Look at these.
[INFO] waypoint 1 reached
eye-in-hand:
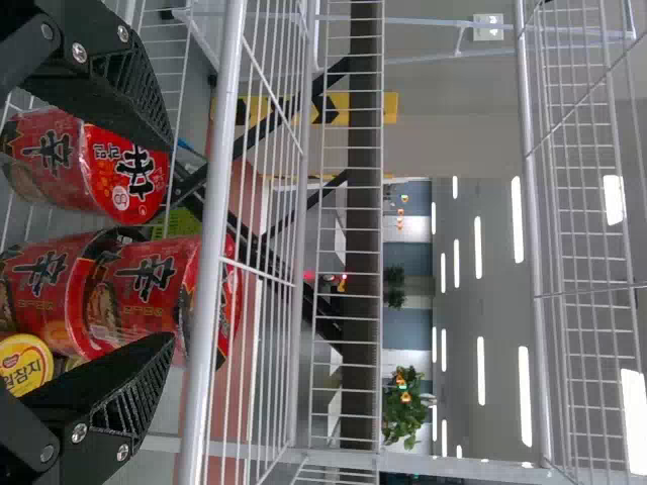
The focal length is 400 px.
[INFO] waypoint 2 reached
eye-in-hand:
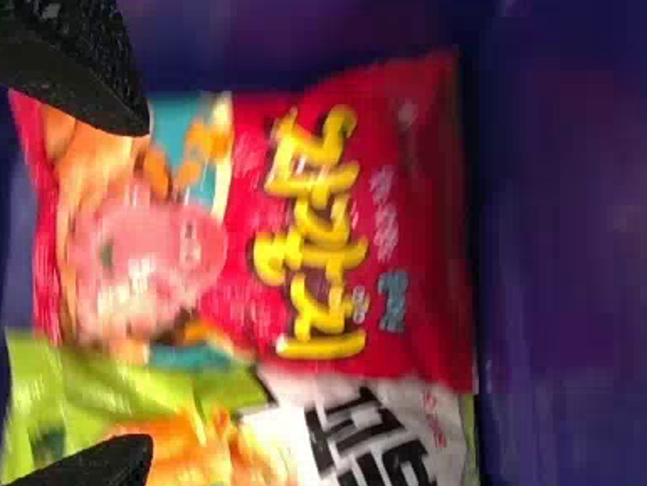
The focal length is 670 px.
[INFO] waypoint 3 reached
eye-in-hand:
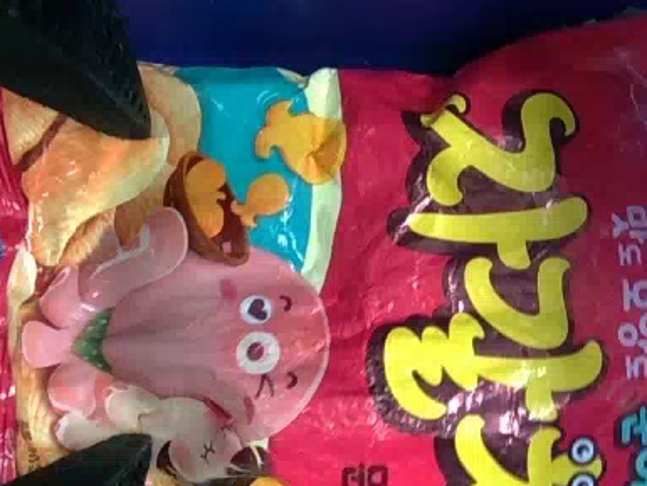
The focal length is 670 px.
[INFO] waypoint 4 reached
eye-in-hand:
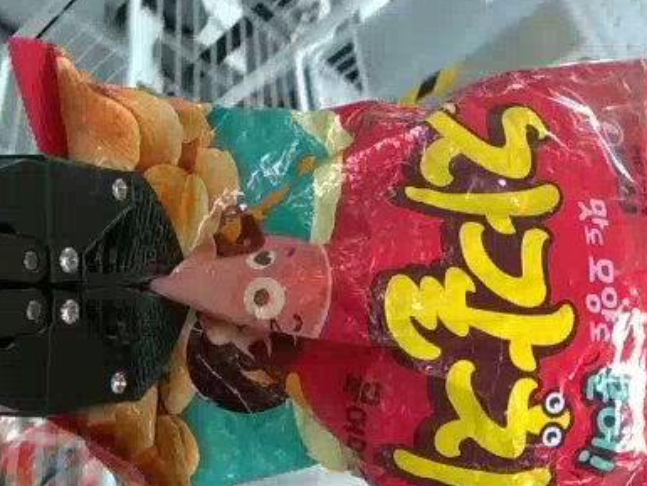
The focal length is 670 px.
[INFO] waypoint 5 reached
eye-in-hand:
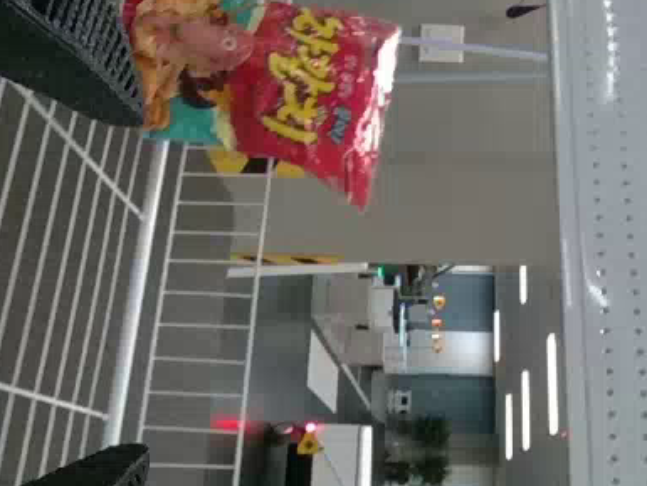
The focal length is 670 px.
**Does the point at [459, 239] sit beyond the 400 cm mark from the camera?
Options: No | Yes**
No

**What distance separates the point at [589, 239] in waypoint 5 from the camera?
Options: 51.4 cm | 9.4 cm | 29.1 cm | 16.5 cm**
51.4 cm

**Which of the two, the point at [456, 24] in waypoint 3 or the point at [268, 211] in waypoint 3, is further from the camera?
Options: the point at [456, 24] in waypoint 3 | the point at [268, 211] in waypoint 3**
the point at [456, 24] in waypoint 3

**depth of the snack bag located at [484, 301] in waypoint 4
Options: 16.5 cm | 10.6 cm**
16.5 cm

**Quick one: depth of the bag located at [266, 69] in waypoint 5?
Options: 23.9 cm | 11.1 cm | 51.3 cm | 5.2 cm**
51.3 cm

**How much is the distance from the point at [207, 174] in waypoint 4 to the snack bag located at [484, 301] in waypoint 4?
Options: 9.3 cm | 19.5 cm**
9.3 cm

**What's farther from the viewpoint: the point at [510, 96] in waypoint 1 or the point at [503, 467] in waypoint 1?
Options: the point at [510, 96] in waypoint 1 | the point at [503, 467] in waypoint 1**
the point at [510, 96] in waypoint 1

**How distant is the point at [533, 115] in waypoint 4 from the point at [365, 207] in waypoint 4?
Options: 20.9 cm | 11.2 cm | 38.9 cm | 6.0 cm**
6.0 cm

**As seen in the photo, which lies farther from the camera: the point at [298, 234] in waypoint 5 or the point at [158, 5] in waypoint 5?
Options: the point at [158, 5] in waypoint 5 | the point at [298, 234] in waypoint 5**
the point at [298, 234] in waypoint 5

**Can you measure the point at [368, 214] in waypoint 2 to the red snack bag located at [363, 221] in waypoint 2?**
0.4 cm

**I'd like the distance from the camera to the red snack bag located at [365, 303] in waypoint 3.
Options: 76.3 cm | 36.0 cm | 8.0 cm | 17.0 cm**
17.0 cm

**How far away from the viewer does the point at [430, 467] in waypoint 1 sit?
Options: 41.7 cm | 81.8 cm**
41.7 cm

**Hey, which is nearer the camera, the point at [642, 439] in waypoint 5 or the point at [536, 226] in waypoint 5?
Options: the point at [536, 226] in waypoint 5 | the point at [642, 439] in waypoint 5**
the point at [642, 439] in waypoint 5

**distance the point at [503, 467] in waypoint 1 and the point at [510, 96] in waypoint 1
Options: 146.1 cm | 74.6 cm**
146.1 cm

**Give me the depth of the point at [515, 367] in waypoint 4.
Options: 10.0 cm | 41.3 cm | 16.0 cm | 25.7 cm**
16.0 cm

